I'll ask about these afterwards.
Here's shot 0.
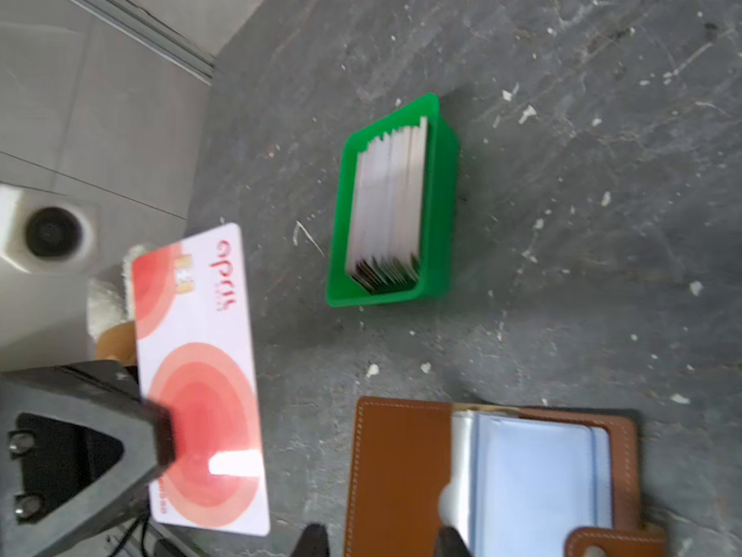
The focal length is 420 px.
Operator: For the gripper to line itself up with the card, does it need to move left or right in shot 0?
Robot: Left.
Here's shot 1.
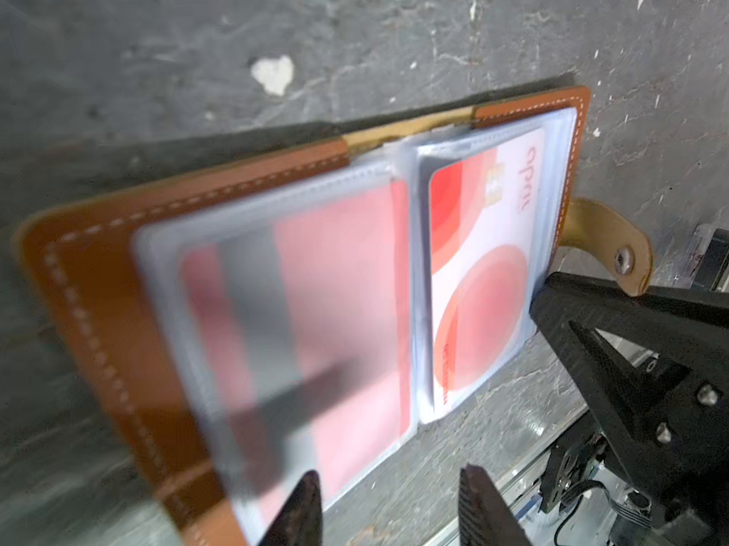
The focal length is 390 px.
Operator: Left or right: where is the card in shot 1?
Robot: Right.
